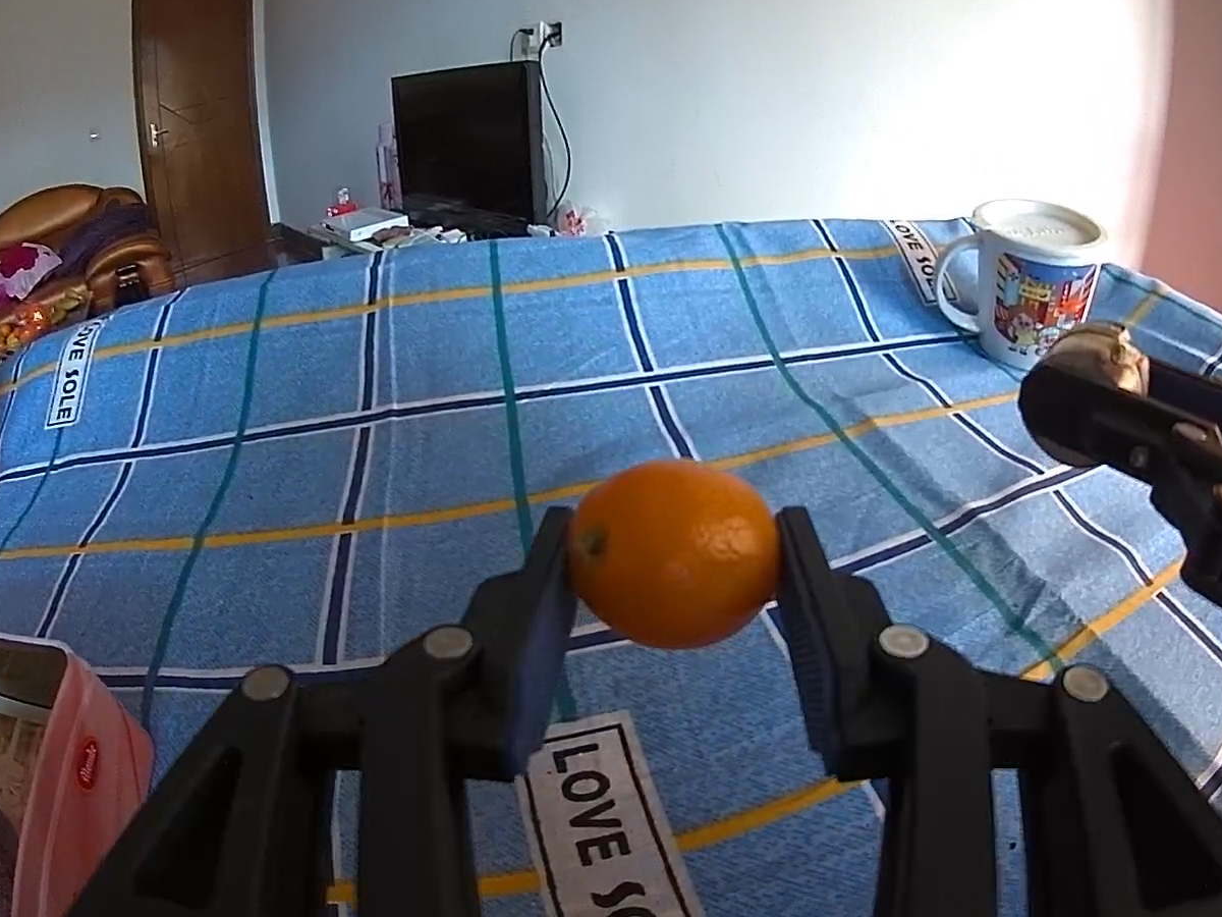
Q: Seen from the wrist camera, is moving the printed mug @ (1036, 252) toward the orange @ (673, 545) a move to the right or to the left?
A: left
Q: Imagine the robot picked up the orange @ (673, 545) and placed it at the printed mug @ (1036, 252). Would it have moved the object closer to the camera or farther from the camera?
A: farther
Q: Ignoring horizontal offset, is the orange @ (673, 545) down or up from the printed mug @ (1036, 252) in the frame?
A: down
